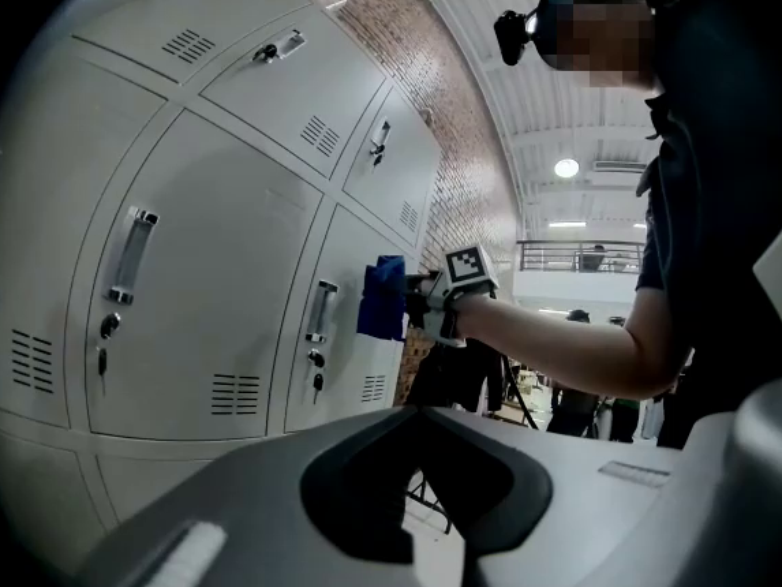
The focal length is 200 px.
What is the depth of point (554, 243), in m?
4.60
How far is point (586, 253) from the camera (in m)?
4.03
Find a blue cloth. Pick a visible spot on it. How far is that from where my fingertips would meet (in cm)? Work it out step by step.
Where the fingertips would meet: at (432, 403), depth ≈ 11.0 cm
Blue cloth: at (382, 305), depth ≈ 37.5 cm
Forward = object depth - fingertip depth = 37.5 - 11.0 = 26.5 cm
Right of the fingertips ≈ -7.3 cm
Down from the fingertips ≈ -6.0 cm
Total distance = √(forward² + right² + down²) = √(26.5² + (-7.3)² + (-6.0)²) = 28.1 cm
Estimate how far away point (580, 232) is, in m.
4.45
